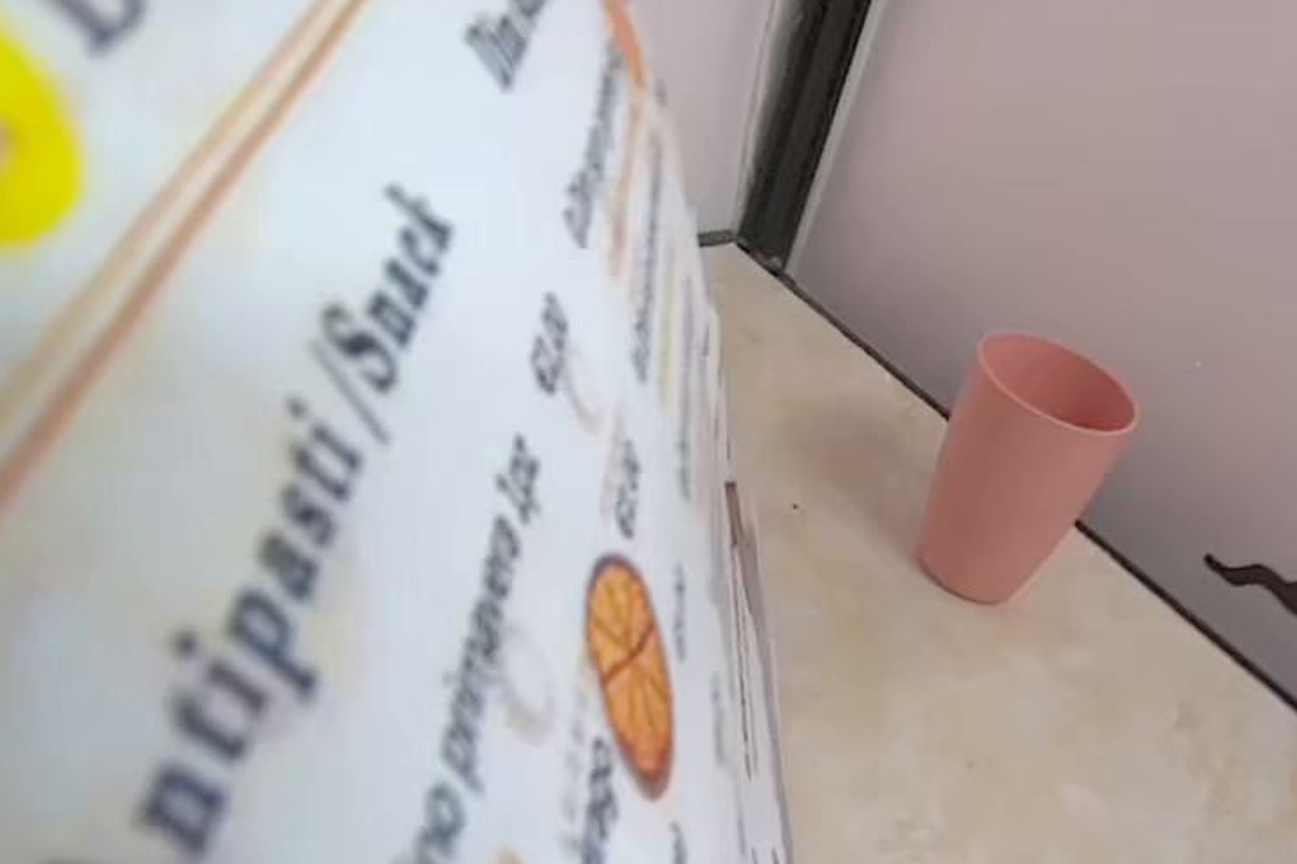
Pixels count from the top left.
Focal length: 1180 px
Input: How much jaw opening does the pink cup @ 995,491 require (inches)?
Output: 2.7 in
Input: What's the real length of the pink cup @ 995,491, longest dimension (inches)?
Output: 4.7 in
